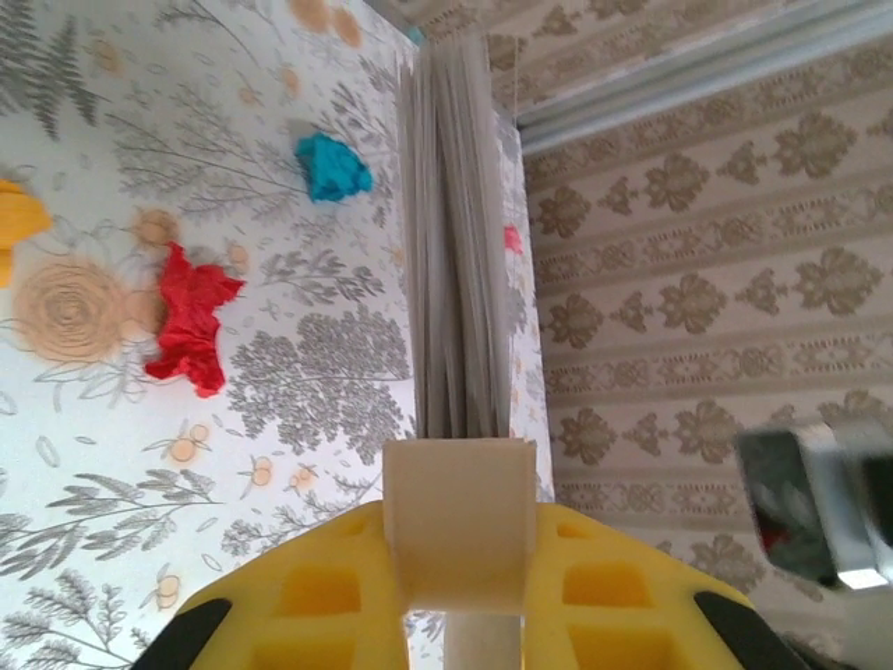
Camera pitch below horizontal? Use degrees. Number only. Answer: 33
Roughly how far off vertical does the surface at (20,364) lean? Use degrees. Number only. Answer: 90
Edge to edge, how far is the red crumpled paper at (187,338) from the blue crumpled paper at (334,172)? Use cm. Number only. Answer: 9.5
